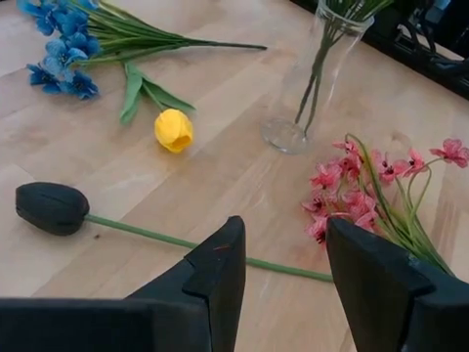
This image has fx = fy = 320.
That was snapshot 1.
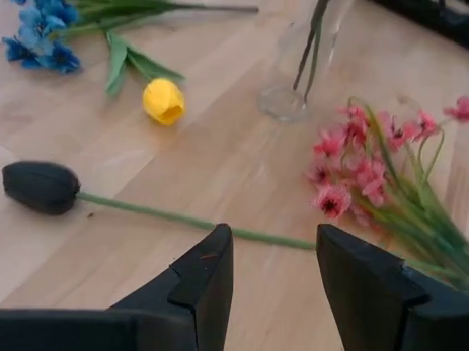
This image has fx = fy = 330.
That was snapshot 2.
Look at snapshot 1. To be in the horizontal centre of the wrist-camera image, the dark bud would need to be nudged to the right.
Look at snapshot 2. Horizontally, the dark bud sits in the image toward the left.
